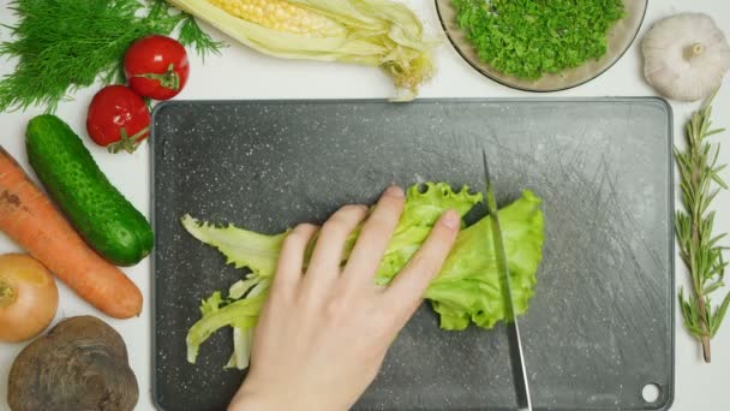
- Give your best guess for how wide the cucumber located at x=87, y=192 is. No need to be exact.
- About 34 mm across.
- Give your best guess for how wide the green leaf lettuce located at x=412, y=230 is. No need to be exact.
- About 87 mm across.
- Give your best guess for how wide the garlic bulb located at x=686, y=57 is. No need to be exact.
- About 55 mm across.
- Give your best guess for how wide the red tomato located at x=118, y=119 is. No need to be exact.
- About 40 mm across.
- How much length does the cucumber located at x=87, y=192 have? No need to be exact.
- Somewhere around 111 mm.
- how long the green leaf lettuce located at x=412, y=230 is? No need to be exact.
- My estimate is 211 mm.
